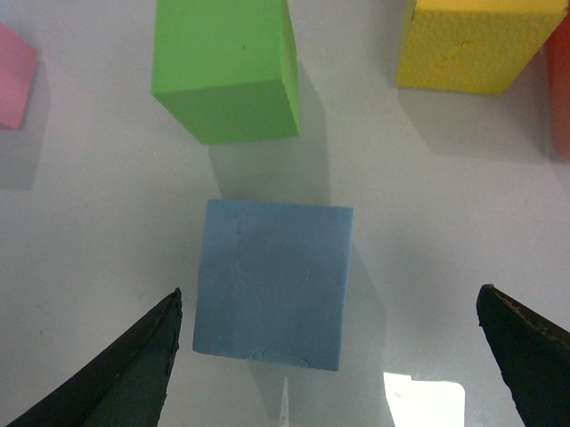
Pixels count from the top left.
To push the yellow foam cube at (472,40) out of the shot without it ever being centred, should the camera turn right or left? left
If you average the pixel positions of the bright green foam cube at (227,67) and the yellow foam cube at (472,40), is the result to the right or left of the bright green foam cube at (227,67)? right
If this image were a map with north pointing up, which of the bright green foam cube at (227,67) or the matte pale-blue foam cube at (272,280) would lie further north? the bright green foam cube
